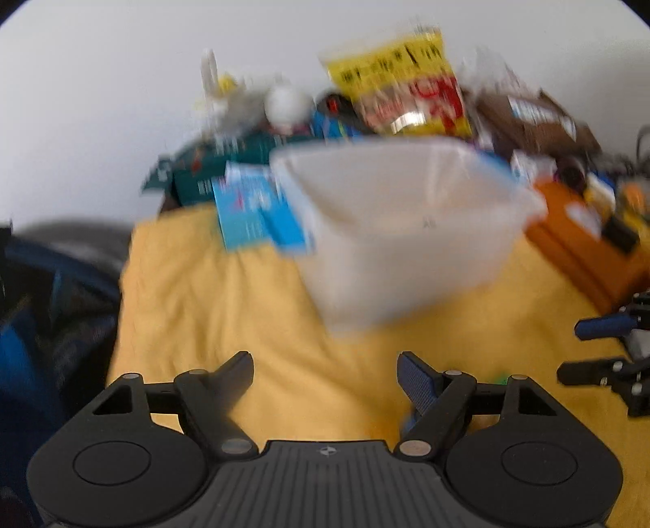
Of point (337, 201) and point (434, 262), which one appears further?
point (337, 201)

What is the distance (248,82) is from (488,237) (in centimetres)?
46.6

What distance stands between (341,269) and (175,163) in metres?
0.400

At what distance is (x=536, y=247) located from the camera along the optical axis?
16.94 inches

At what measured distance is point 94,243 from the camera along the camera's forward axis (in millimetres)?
666

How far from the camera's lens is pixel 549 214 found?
389 millimetres

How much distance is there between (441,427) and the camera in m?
0.067

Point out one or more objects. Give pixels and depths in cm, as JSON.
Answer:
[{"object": "yellow cloth", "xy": [244, 317], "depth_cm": 31.9}]

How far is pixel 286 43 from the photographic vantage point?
47.1cm

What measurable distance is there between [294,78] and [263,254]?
17.05 inches

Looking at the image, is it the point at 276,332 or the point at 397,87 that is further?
the point at 397,87

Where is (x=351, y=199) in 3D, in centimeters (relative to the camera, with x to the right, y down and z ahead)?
(3.4, -11.5, 37.8)

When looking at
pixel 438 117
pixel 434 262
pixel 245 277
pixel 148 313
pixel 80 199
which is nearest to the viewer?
pixel 434 262

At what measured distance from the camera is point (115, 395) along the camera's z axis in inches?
2.91

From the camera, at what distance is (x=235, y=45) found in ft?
1.473

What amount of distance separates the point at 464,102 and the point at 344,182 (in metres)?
0.367

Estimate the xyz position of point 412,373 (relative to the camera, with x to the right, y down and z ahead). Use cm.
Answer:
(3.6, 3.5, 11.7)

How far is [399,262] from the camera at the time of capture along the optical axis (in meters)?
0.244
